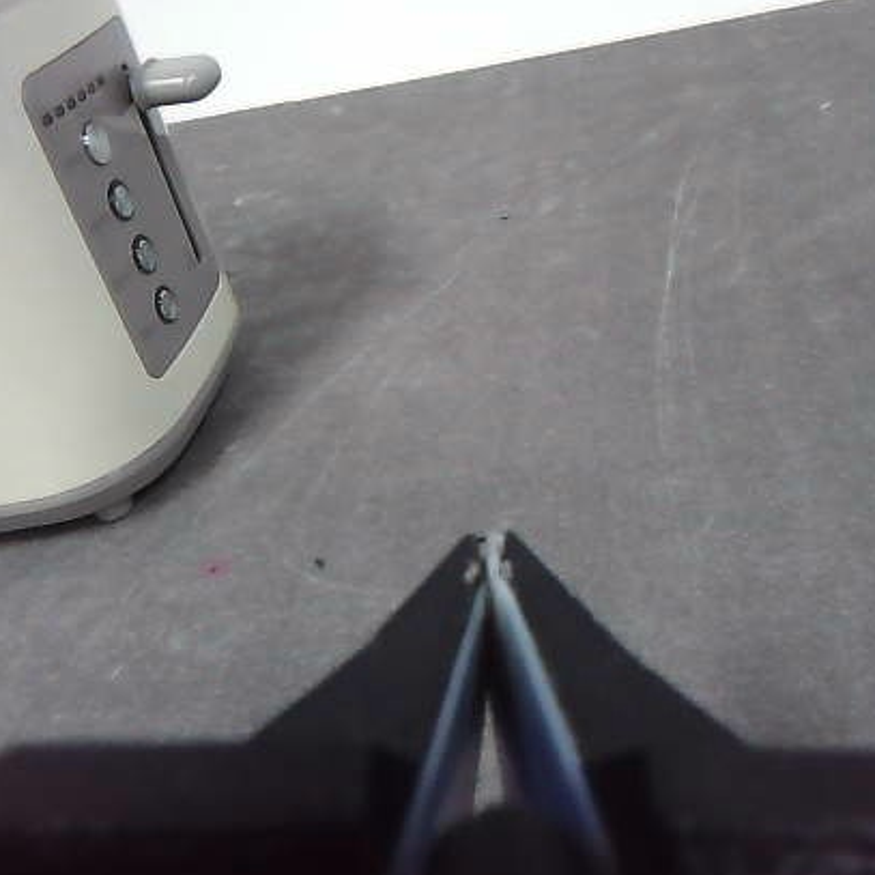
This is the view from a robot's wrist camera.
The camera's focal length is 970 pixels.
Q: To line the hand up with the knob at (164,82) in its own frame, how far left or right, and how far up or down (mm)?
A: left 114, up 43
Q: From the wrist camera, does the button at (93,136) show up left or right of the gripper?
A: left
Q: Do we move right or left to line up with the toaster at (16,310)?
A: left
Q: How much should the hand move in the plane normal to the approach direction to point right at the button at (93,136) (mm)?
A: left 132, up 28
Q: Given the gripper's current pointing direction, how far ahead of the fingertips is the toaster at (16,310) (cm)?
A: 18.5
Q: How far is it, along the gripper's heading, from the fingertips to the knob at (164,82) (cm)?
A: 24.9
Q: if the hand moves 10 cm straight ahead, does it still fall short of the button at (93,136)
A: Yes
